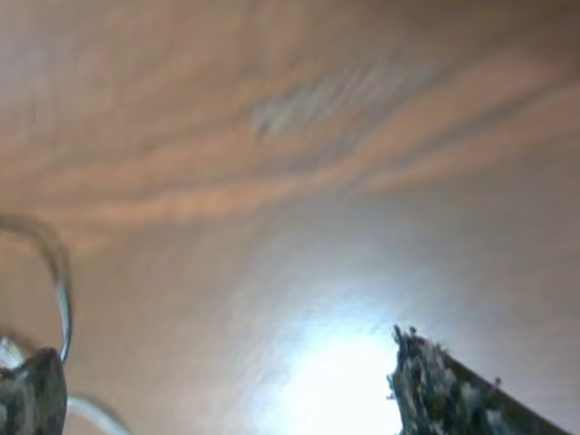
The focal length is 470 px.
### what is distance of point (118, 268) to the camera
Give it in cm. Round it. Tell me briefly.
28 cm.

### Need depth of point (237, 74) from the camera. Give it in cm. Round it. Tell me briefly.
It's 23 cm away.

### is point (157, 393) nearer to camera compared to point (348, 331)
No

